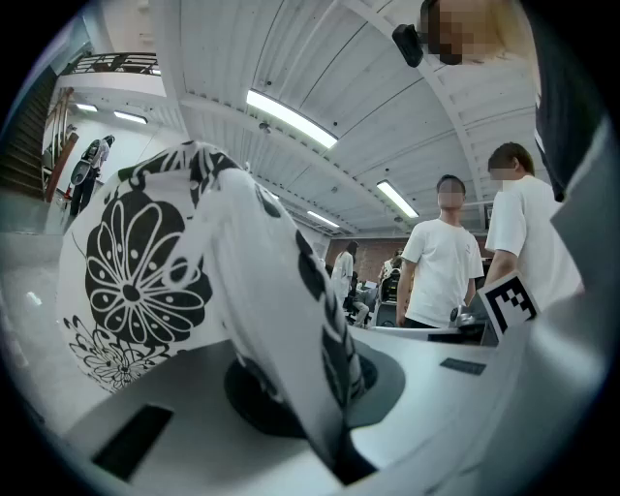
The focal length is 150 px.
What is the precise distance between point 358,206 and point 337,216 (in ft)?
3.54

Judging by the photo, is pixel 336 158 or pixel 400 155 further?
pixel 336 158

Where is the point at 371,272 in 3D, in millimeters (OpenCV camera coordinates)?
(1996, 874, 4394)

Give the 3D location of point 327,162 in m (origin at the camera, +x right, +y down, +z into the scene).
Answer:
(0.354, -1.535, 2.473)

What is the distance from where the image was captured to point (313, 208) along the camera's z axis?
15.387 feet

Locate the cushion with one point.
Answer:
(145, 282)

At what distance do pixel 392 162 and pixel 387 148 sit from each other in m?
0.30

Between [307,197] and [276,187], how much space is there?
973 mm

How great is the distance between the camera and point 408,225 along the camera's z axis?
3.80m

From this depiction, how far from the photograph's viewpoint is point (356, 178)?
2.74 m

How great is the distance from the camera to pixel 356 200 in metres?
3.56

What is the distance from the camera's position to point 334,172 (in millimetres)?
2566

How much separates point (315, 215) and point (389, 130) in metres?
3.25

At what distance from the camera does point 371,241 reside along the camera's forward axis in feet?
15.49

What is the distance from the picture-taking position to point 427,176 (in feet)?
6.34

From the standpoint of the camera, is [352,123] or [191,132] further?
[191,132]

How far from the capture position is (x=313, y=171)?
298.5 centimetres

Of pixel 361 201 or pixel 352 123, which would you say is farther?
pixel 361 201
